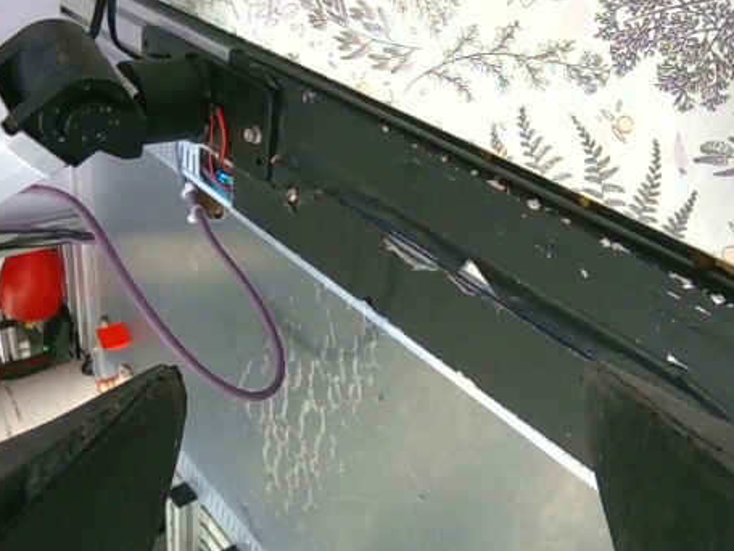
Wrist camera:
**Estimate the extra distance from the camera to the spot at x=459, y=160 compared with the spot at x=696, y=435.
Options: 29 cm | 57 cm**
29 cm

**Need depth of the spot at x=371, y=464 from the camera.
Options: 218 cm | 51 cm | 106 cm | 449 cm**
51 cm

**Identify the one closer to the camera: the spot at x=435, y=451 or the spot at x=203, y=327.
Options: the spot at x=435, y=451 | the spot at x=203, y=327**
the spot at x=435, y=451

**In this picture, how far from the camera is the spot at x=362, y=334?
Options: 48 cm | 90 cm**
48 cm

